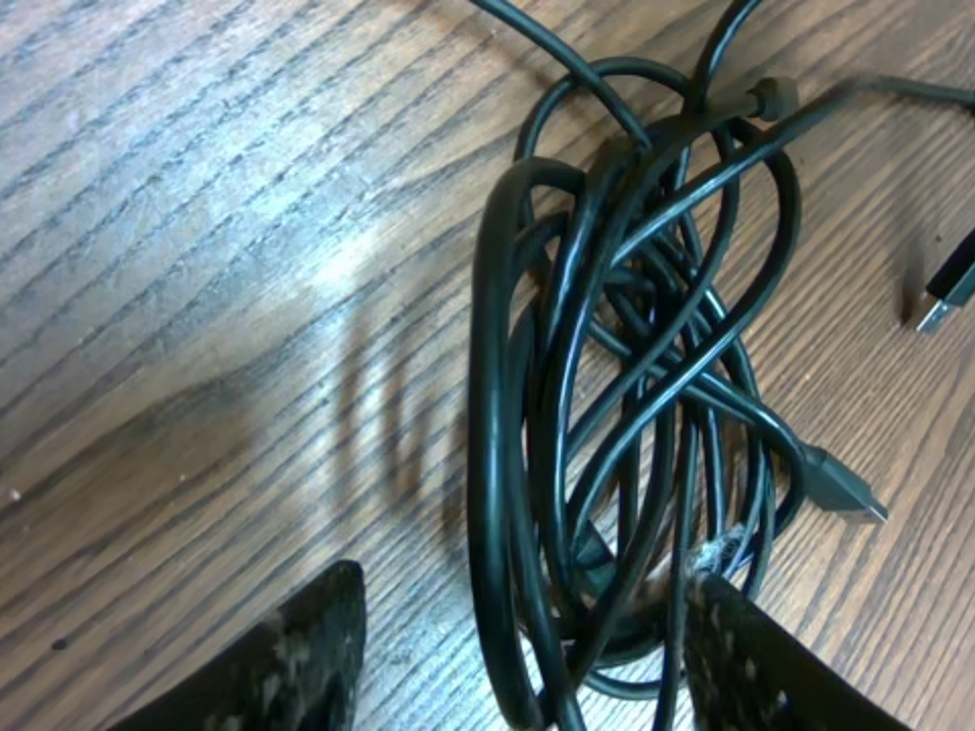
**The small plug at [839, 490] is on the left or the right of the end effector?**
Hmm, right.

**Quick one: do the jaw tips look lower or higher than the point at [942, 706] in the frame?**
The jaw tips are higher in the frame.

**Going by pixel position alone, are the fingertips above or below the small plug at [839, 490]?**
In the image, the fingertips are below the small plug at [839, 490].

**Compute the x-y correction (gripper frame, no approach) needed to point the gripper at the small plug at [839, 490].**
You'd move 92 millimetres right and 48 millimetres down.

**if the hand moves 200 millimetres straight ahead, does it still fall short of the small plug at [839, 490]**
no

